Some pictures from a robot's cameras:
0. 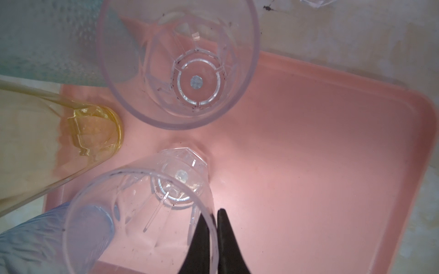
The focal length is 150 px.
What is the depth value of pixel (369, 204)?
approx. 6.6 inches
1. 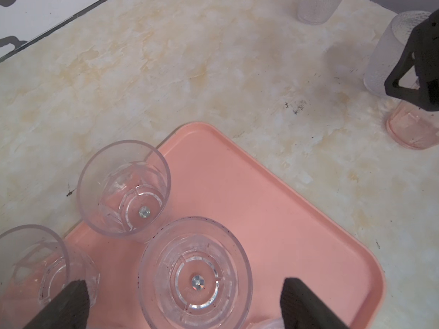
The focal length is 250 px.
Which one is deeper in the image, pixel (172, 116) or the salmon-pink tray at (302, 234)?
pixel (172, 116)
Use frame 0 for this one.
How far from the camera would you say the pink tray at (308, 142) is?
approx. 6.5 inches
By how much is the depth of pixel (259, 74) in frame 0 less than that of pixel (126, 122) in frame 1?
7.0 inches
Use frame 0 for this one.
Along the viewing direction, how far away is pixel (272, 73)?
approx. 6.4 inches
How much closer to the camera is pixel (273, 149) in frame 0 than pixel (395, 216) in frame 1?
5.6 inches
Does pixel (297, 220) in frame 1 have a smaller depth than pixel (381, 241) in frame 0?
no
